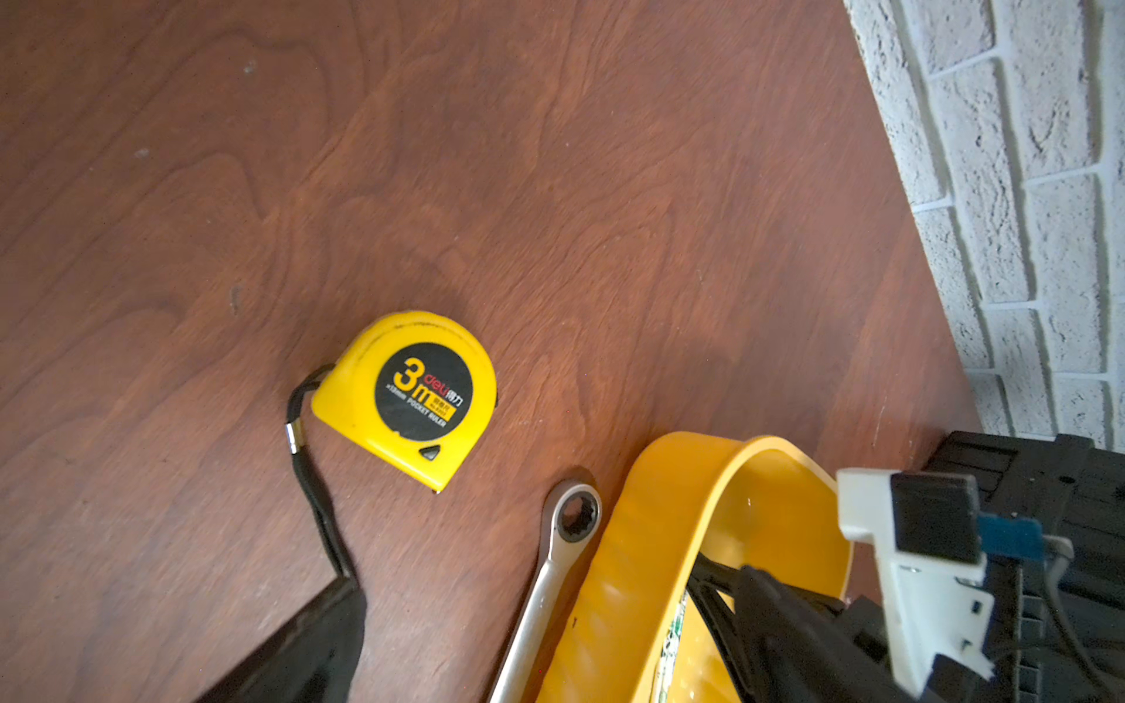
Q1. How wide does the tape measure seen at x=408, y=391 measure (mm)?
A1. That'd be about 56 mm.

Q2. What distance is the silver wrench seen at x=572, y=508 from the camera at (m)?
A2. It's about 0.214 m away.

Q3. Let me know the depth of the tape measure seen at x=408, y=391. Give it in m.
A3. The tape measure seen at x=408, y=391 sits about 0.141 m away.

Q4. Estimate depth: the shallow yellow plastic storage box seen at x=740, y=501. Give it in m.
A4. Close to 0.276 m.

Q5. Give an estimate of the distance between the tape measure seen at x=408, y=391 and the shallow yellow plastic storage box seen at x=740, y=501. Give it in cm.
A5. About 24.2 cm.

